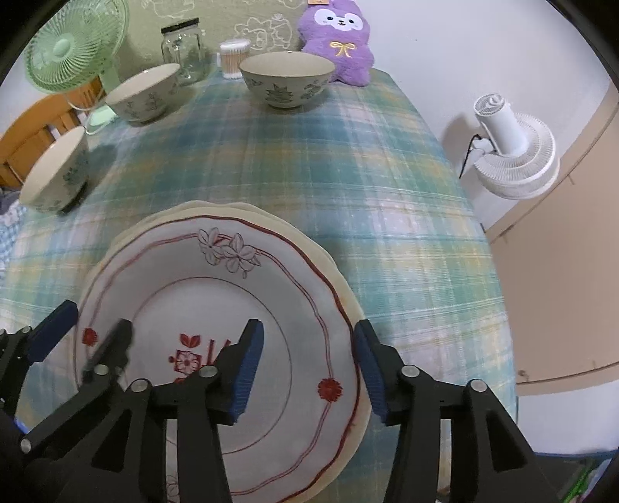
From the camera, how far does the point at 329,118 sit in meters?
0.276

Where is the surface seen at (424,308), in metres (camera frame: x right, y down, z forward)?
(0.098, 0.036, 0.182)

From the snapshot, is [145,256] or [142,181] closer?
[145,256]

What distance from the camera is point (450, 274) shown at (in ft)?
0.650

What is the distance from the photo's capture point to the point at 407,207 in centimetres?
22.4

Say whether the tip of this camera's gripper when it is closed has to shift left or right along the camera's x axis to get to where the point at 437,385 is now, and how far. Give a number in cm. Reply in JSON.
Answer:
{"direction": "right", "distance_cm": 4.4}

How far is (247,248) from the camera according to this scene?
0.133 m

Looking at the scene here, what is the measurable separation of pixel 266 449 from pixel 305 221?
0.567 feet

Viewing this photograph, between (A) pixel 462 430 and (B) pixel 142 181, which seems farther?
(B) pixel 142 181

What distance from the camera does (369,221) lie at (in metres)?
0.211

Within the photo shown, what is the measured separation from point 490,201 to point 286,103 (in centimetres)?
109.4

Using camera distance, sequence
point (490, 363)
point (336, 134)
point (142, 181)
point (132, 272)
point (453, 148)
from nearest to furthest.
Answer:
point (132, 272), point (490, 363), point (142, 181), point (336, 134), point (453, 148)

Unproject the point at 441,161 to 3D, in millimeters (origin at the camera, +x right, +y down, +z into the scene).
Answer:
(185, -145, 270)

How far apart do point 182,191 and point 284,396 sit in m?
0.204

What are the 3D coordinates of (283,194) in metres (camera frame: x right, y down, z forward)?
(-0.023, -0.066, 0.214)

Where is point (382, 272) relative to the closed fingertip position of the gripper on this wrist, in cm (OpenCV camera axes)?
(6.1, -3.1, 6.3)

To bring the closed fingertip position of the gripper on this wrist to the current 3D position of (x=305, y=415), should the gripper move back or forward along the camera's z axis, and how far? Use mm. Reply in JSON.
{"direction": "back", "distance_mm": 25}

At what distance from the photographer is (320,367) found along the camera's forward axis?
0.113m

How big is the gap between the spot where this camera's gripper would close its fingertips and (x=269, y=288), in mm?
33

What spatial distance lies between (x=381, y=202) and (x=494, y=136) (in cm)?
47.8

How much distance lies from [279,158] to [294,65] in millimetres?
179

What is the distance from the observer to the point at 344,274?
0.188m

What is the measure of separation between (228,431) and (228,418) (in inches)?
2.70

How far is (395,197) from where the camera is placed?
228 millimetres

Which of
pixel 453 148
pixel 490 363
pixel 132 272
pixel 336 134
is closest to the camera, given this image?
pixel 132 272

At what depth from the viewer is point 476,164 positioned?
48.4 centimetres

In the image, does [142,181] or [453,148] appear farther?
[453,148]
